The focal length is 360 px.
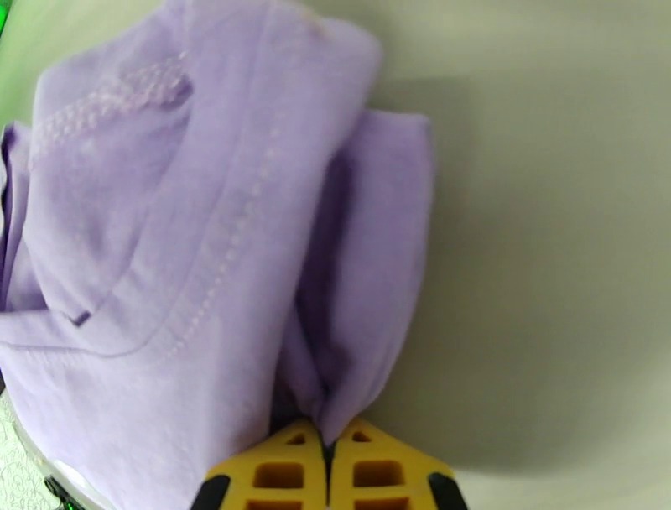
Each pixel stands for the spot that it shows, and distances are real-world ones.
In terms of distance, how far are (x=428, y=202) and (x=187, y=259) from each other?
2.34 inches

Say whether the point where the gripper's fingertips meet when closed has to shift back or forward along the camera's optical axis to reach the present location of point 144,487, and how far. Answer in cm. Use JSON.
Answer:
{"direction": "forward", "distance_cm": 2.8}

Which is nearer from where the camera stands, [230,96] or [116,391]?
[230,96]

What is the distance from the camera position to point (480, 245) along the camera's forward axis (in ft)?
0.239

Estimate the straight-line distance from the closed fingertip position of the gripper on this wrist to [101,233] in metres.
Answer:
0.098

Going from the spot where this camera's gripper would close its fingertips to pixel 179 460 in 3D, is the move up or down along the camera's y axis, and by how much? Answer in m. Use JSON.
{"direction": "down", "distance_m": 0.024}

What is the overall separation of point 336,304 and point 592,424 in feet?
0.263

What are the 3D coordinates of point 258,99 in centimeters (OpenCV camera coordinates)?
(-1.8, -3.8, 7.5)

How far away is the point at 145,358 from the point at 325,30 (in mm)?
106

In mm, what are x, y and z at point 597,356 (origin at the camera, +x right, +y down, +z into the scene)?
(66, 24, 65)

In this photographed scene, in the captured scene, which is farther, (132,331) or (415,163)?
(132,331)

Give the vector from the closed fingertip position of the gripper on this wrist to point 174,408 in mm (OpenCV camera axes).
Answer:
(-52, -2, 6)

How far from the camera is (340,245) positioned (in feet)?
0.258

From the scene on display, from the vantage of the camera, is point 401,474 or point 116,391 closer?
point 401,474

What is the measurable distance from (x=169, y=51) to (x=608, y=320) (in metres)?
0.144

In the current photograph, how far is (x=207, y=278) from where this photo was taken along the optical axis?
0.269 feet

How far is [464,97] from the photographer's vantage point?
6.8 centimetres

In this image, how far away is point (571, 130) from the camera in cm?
6.0

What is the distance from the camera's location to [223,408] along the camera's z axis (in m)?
0.079

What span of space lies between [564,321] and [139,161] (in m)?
0.123

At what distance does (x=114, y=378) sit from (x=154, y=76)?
0.106 meters

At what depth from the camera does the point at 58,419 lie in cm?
13.4

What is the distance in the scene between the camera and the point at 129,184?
0.093 metres

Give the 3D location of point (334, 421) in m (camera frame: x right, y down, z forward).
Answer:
(0.000, 0.039, 0.078)

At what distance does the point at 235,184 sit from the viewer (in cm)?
7.8
